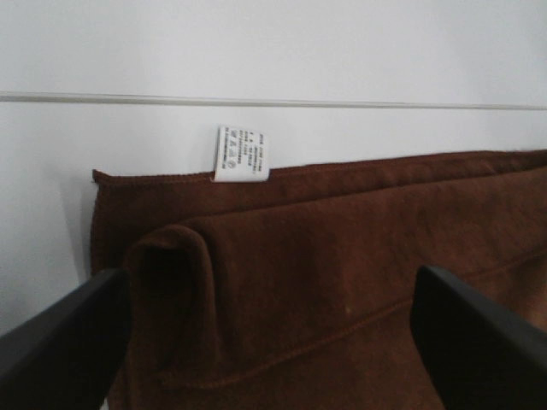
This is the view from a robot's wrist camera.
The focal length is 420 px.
Compute the depth of point (197,192) in camera coordinates. A rough figure will do. -> Approximately 20 cm.
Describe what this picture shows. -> A dark brown cloth with a raised fold and a white tag lies on a white surface, with two dark, blurry gripper fingers at the lower left and right.
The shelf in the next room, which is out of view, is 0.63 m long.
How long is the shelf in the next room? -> The shelf in the next room is 0.63 m long.
I want to know how far point (225,372) is from the camera. A rough figure will do. -> Approximately 18 cm.
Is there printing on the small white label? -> Yes, the label has small dark printing on it.
Guess how far the table at (273,102) is from the lens. A rough figure will do. -> Approximately 24 cm.
For this image, determine the depth of point (359,291). A rough figure will do. -> Approximately 22 cm.
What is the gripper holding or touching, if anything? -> Possibly touching the brown cloth
